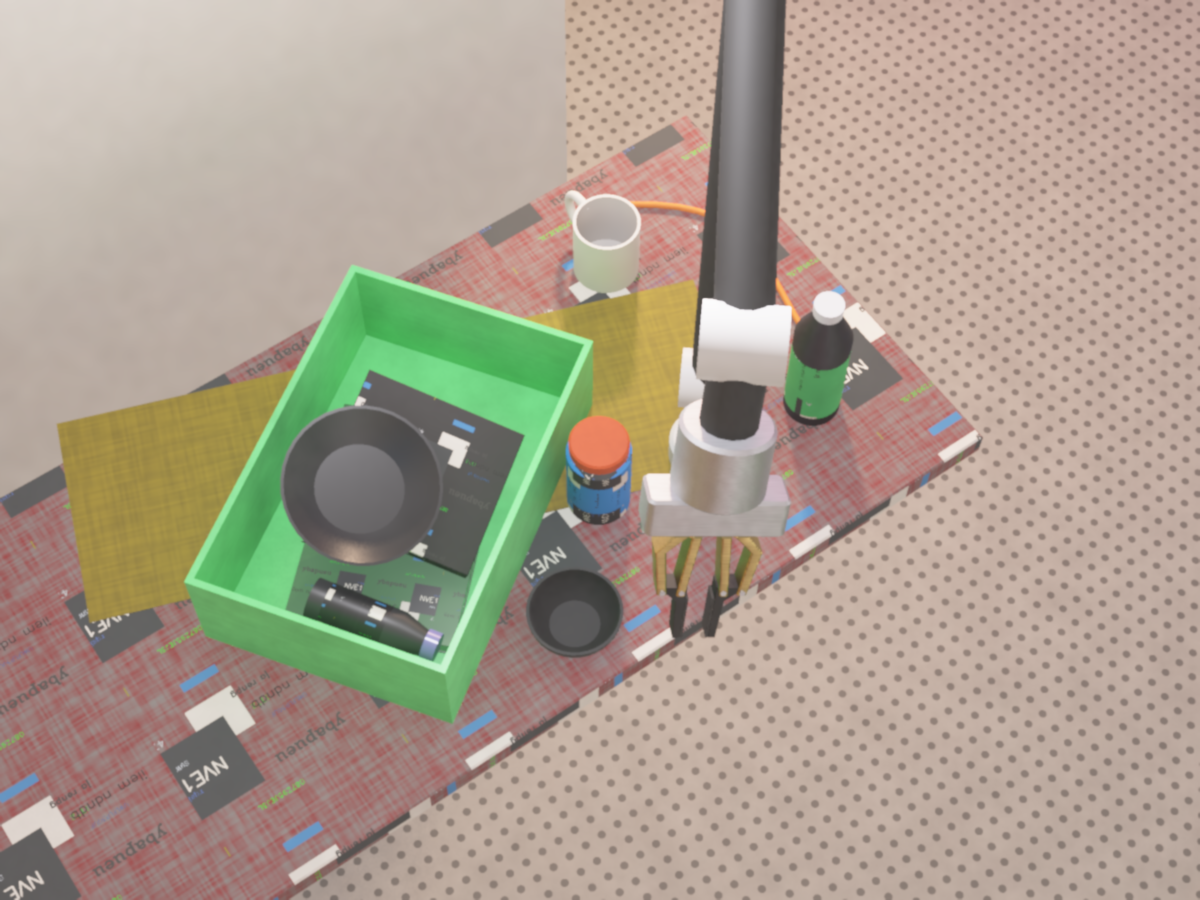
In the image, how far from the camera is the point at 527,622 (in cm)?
192.9

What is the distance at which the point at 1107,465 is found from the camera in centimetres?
303.4

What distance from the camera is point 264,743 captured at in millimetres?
1903

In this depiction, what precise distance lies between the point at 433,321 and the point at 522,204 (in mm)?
699

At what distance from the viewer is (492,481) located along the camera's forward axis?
6.433 feet

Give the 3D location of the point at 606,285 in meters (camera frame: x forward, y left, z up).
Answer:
(2.148, -0.007, 0.176)

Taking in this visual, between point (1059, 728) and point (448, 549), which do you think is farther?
point (1059, 728)

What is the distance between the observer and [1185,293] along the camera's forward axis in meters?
3.191

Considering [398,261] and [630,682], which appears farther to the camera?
[630,682]

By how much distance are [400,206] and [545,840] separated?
880 millimetres

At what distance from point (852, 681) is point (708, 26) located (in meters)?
1.230

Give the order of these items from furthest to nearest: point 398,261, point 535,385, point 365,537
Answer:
point 398,261
point 535,385
point 365,537

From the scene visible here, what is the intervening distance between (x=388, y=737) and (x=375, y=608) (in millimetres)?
124

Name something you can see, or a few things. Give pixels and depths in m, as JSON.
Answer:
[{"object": "bowl", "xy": [574, 612], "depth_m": 1.968}, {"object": "mug", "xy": [604, 241], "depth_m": 2.189}]

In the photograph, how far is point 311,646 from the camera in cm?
187.4

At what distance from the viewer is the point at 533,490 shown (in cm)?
193.5

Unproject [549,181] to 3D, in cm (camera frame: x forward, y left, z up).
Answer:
(271.8, 6.8, 36.3)

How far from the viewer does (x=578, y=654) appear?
6.276 ft
